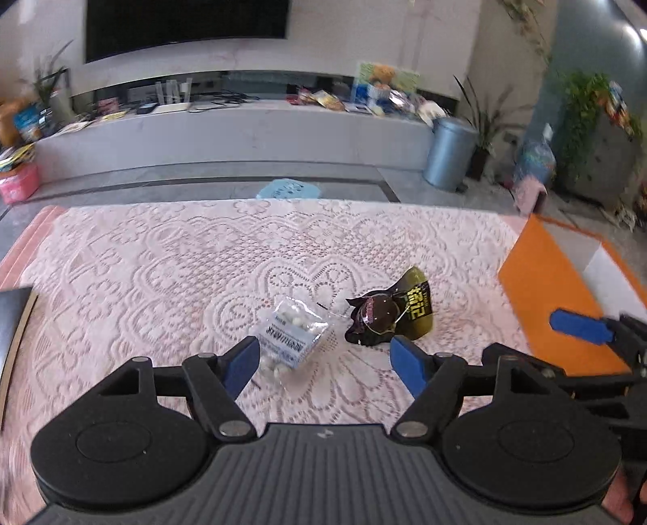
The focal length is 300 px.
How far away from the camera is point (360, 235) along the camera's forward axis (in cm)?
44.1

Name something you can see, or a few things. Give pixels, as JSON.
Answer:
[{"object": "tabletop", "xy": [30, 238]}]

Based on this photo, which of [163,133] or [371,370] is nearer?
[371,370]

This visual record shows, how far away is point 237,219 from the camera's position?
17.09 inches

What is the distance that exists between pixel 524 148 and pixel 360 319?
2.53 m

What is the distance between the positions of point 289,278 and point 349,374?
139 millimetres

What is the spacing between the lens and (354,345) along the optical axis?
0.30 metres

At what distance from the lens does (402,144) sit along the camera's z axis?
1611 mm

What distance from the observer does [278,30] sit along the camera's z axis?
1.19 m

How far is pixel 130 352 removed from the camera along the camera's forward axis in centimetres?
25.0

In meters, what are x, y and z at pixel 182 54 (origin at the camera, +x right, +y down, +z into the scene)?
(-0.796, -1.223, 1.227)

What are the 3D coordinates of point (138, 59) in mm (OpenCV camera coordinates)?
(-1071, -1229, 1159)

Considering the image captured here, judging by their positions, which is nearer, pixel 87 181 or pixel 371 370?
pixel 371 370

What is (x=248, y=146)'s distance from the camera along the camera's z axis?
1497 mm

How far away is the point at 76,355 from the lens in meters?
0.23

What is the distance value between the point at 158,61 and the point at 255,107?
2.298 ft

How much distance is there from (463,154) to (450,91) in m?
0.58
